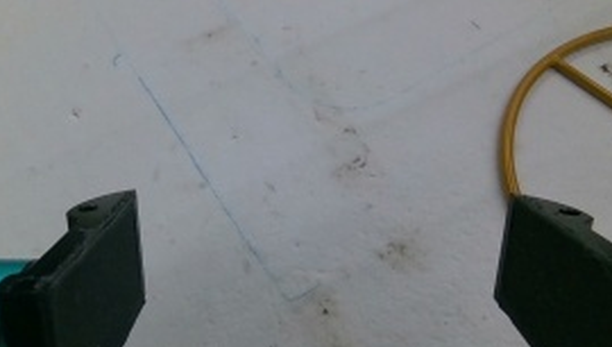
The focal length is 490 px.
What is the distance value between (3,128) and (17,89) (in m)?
0.024

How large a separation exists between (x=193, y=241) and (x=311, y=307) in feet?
0.170

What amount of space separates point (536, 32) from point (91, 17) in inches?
8.80

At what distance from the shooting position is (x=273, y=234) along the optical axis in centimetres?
18.8

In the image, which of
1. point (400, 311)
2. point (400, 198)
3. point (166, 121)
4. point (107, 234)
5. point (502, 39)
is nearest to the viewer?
point (107, 234)

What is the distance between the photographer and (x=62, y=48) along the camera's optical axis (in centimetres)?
24.5

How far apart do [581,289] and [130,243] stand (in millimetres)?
80

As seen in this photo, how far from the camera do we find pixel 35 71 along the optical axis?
237 millimetres

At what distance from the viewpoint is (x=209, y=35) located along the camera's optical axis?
24.8 cm

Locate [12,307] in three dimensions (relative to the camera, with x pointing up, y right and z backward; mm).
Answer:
(-18, -40, -63)

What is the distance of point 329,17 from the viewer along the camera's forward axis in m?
0.252

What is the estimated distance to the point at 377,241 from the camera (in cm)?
18.6

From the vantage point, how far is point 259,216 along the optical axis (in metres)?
0.192

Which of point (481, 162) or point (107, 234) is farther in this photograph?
point (481, 162)

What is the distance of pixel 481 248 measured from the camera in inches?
7.25

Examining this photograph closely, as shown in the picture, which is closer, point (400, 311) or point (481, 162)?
point (400, 311)

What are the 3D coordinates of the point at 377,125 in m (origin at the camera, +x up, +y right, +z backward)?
(0.020, 0.030, -0.215)
